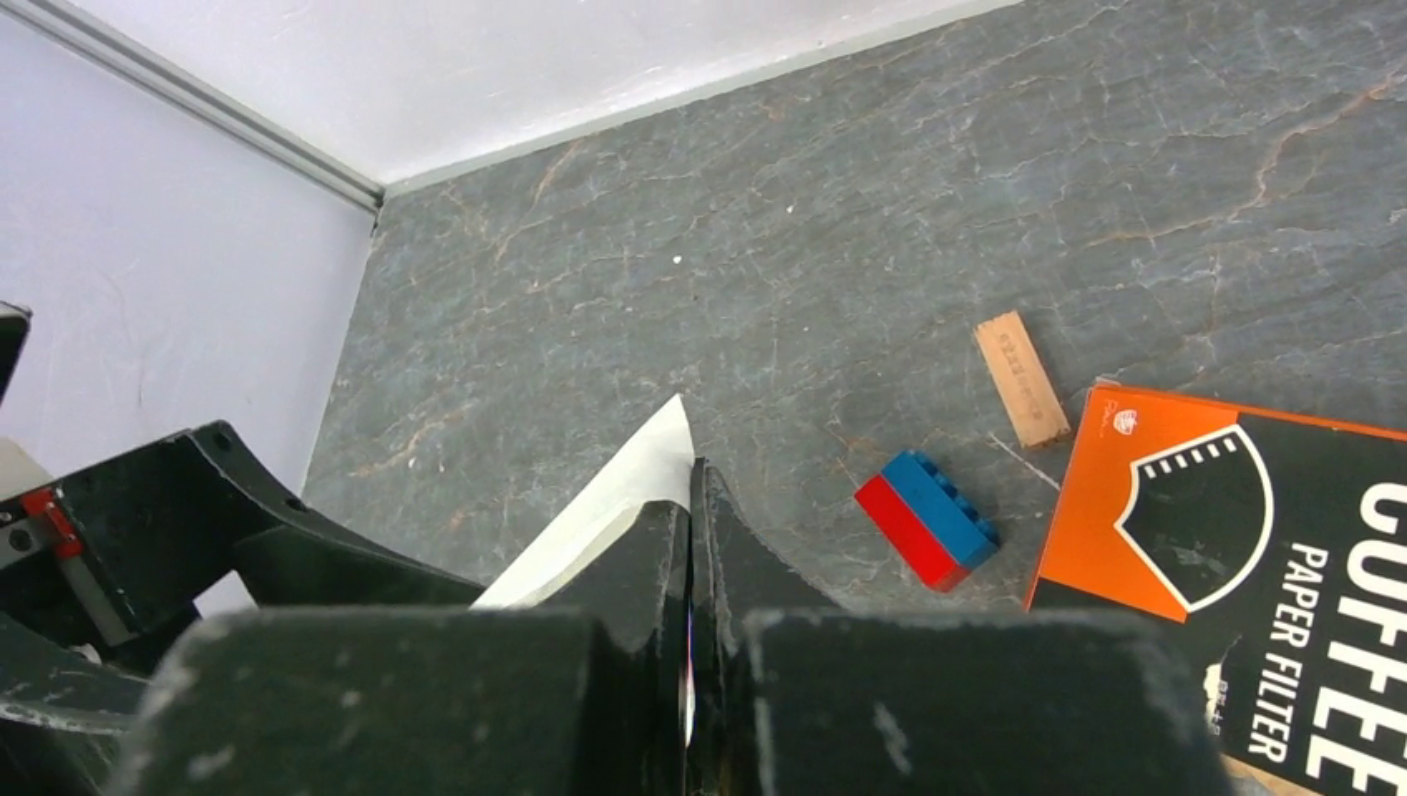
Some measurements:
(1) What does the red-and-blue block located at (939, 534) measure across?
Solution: 42 millimeters
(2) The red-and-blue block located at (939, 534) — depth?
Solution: 360 millimeters
